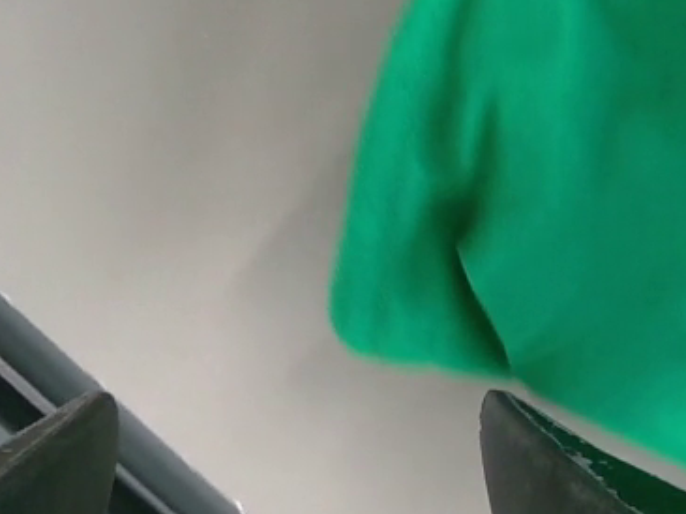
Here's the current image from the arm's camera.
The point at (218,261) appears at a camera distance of 7 inches.
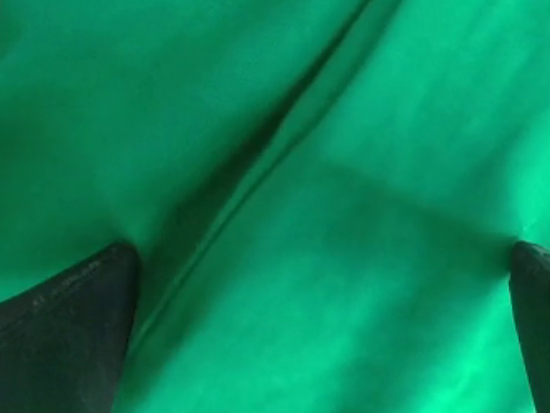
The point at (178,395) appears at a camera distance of 6 inches.
